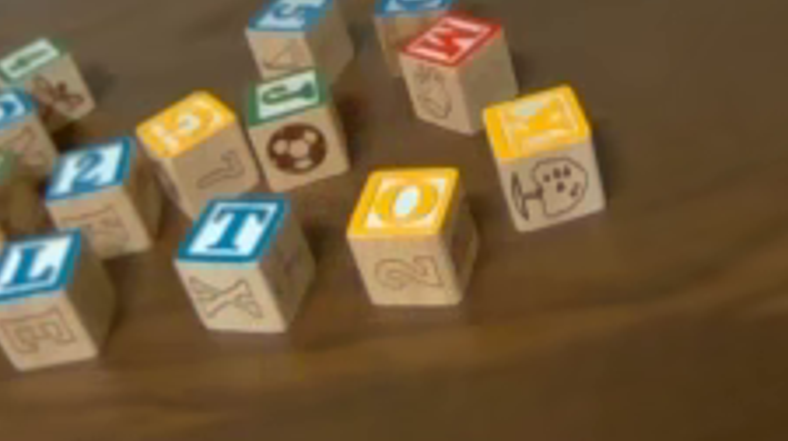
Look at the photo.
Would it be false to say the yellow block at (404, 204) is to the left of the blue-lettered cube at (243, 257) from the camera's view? yes
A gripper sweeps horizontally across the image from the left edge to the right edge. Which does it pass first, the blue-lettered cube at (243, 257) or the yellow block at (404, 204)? the blue-lettered cube
